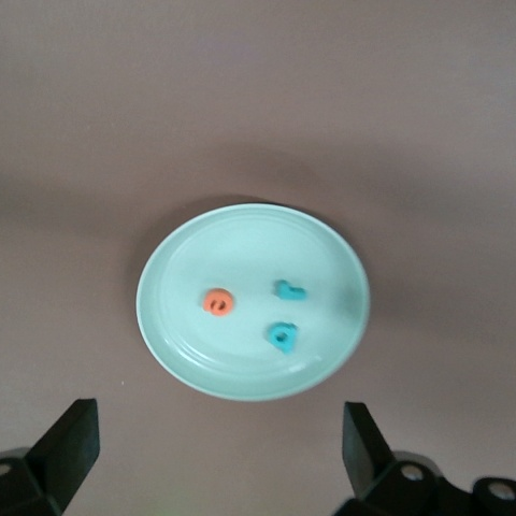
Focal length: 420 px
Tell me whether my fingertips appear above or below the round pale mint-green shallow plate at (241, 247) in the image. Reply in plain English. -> In the image, the fingertips are below the round pale mint-green shallow plate at (241, 247).
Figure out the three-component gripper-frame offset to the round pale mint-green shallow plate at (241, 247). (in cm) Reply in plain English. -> In the tool frame, the round pale mint-green shallow plate is offset from the fingertips by 0.3 cm right, 4.7 cm up and 19.8 cm forward.
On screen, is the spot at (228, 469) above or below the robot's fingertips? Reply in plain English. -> In the picture, the spot at (228, 469) is below the robot's fingertips.
